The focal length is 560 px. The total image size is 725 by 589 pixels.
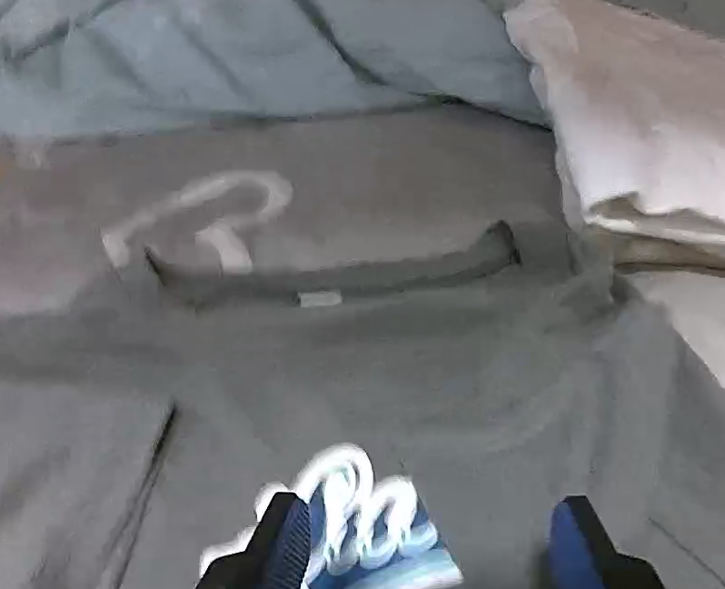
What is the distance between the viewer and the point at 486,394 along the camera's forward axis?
0.214 meters

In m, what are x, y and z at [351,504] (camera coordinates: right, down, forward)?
(-0.005, 0.070, 0.180)

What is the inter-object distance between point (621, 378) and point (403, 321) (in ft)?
0.324

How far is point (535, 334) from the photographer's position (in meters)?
0.234

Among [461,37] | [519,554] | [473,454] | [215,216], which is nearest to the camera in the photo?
[519,554]

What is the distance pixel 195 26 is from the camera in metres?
0.424

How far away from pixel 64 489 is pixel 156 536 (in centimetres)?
4.3

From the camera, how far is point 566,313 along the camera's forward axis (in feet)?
0.775

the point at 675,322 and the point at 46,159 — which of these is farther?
the point at 46,159

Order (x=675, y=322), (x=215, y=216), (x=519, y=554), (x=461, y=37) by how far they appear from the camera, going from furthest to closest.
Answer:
(x=461, y=37)
(x=215, y=216)
(x=675, y=322)
(x=519, y=554)

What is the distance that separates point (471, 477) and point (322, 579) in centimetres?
6.4

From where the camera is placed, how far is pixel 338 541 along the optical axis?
170mm

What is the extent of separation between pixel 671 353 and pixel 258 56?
37.5 cm

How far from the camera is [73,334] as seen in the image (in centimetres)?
23.9

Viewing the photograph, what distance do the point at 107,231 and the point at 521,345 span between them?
254mm

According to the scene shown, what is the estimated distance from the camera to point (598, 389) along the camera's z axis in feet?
0.697

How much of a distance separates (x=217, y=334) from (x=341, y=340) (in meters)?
0.056

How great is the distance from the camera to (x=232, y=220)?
327 mm

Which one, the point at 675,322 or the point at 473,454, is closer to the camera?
the point at 473,454

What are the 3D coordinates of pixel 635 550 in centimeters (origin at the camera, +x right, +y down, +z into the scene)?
(9.2, 8.6, 15.9)

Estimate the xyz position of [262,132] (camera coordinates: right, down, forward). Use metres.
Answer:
(-0.079, -0.127, 0.419)

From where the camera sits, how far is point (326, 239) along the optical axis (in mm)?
305

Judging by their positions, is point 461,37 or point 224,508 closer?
point 224,508
